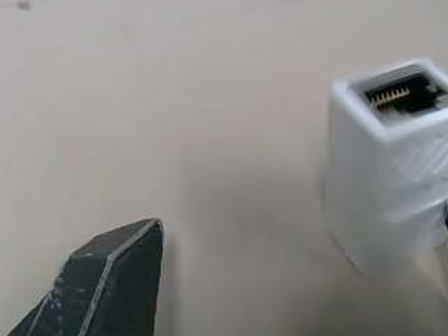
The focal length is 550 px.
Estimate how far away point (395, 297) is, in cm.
10.5
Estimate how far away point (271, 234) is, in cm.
11.5
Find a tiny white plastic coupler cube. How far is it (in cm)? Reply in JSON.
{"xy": [401, 167], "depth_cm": 9.0}
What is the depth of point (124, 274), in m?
0.077
